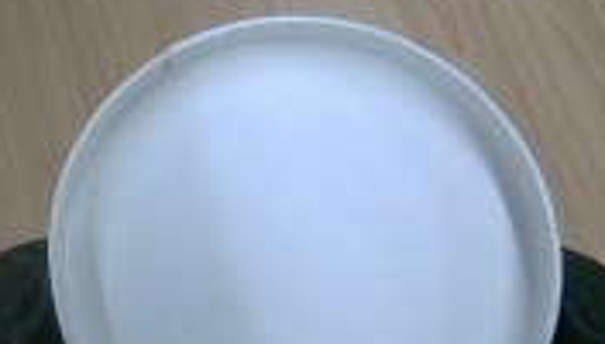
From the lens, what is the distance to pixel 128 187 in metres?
0.082

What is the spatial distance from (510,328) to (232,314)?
30mm

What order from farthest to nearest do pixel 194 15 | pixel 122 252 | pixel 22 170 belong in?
pixel 194 15 → pixel 22 170 → pixel 122 252

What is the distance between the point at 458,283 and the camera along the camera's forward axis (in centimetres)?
8.3

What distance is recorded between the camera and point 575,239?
1.103 feet

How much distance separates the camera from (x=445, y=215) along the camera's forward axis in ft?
0.280

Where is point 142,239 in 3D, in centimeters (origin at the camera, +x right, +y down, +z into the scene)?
(-1.7, 0.7, 8.0)

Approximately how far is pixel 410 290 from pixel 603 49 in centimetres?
32.6

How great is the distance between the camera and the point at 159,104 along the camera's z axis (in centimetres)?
8.5

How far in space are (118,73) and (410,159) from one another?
0.918 feet

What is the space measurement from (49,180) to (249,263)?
26.5 centimetres

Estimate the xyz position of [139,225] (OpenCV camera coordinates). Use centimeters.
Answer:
(-1.8, 0.6, 8.0)

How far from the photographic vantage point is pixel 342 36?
0.291 feet

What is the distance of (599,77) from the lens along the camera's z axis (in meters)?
0.368

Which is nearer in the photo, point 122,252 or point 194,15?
point 122,252

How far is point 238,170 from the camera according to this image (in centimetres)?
8.4

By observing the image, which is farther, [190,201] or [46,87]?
[46,87]

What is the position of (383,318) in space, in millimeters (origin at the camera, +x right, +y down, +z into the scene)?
(8, 16, 80)

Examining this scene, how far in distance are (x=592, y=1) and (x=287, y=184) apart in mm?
340

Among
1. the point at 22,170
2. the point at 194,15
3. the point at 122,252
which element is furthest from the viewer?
the point at 194,15

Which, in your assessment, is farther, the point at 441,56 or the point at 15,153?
the point at 441,56

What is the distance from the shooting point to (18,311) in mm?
74

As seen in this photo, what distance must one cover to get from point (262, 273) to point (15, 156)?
27.6 centimetres
